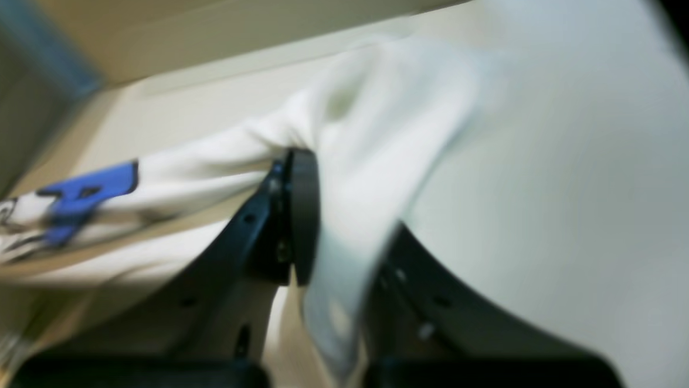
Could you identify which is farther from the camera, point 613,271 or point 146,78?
point 146,78

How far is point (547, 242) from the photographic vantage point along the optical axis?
311 millimetres

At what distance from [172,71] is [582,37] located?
69.6 centimetres

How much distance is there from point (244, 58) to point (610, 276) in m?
0.62

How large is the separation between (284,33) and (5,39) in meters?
0.52

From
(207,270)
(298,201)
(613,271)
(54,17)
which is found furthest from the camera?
(54,17)

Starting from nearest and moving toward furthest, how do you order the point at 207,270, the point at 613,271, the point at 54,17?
the point at 207,270 < the point at 613,271 < the point at 54,17

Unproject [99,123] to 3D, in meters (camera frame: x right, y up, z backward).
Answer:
(-0.467, 0.134, -0.592)

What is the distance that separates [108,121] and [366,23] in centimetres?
51.1

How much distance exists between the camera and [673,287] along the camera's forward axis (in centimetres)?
27.2

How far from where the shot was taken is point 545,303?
28.5 centimetres

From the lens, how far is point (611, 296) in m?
0.28

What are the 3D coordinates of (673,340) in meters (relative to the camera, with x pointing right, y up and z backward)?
(0.255, -0.114, -0.254)

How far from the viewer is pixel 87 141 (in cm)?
57.0

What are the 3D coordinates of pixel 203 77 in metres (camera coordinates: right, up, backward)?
(-0.267, 0.221, -0.594)

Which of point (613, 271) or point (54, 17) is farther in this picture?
point (54, 17)

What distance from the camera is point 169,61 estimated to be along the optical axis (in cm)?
61.3

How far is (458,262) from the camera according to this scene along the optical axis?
0.32 metres

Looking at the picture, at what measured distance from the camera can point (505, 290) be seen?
296mm

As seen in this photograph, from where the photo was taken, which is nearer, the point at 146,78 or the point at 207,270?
the point at 207,270

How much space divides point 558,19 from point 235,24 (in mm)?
513

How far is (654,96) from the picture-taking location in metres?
0.37

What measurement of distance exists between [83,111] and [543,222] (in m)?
0.81
